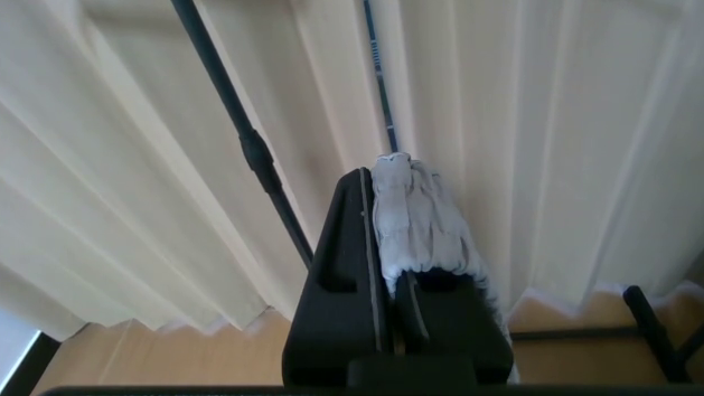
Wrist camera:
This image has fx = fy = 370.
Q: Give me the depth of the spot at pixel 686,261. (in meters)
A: around 0.883 m
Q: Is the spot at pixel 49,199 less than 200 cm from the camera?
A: yes
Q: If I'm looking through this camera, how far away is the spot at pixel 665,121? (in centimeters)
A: around 65.2 cm
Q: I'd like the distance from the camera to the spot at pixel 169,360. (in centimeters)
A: around 125.0 cm
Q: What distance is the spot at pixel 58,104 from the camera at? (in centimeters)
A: around 66.2 cm
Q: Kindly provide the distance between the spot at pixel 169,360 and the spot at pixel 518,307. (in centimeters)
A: around 116.1 cm
